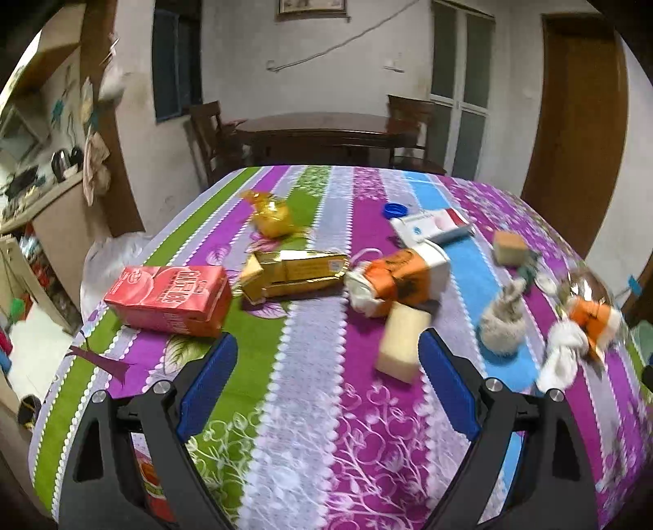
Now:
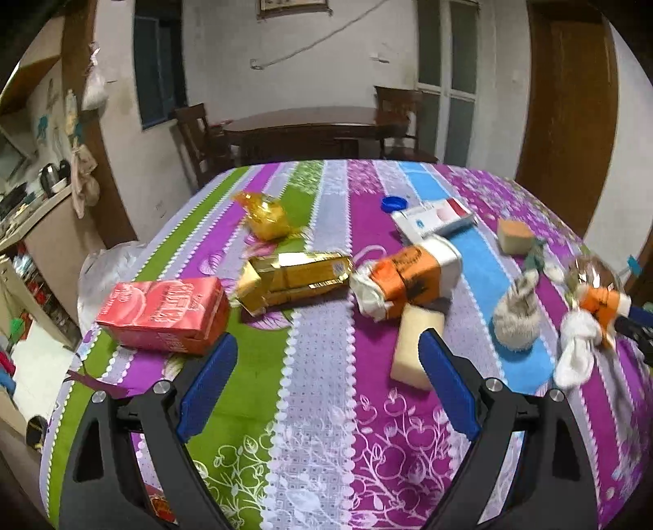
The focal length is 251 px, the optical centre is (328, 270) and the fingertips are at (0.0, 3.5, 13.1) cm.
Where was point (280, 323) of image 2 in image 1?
[277, 313]
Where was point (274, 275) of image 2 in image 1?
[275, 268]
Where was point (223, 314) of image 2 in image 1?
[225, 301]
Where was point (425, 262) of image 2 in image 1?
[416, 264]
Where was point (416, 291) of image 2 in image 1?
[407, 291]
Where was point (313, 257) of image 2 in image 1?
[313, 254]
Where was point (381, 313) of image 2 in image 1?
[372, 309]
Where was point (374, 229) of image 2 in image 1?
[374, 233]
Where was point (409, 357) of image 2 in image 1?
[395, 351]
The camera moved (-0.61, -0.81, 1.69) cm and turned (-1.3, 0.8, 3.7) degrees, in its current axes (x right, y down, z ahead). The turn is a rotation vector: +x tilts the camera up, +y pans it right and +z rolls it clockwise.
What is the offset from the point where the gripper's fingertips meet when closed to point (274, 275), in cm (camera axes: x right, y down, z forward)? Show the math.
Match in image 1: (275, 268)
Lens distortion: small
With the camera's turn undone = (275, 268) rotated by (1.3, -0.8, -3.7) degrees = (271, 266)
Parallax in y = 266 - 275 = -9 px, too small to triangulate
Depth by eye ≈ 20.8 cm
Right of the camera ≈ -4.6 cm
Down from the camera ≈ 0.5 cm
From the fingertips = (right, down, depth) - fingertips = (-4.6, 0.5, 20.8) - (0.0, 3.5, 13.1) = (-4.6, -3.0, 7.7) cm
Between the fingers? no
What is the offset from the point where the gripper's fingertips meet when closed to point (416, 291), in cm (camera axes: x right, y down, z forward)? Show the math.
Match in image 1: (407, 291)
Lens distortion: too large to triangulate
Depth by eye ≈ 19.3 cm
Right of the camera ≈ 7.1 cm
Down from the camera ≈ 1.7 cm
From the fingertips = (right, down, depth) - fingertips = (7.1, 1.7, 19.3) - (0.0, 3.5, 13.1) = (7.1, -1.8, 6.2) cm
Between the fingers? no
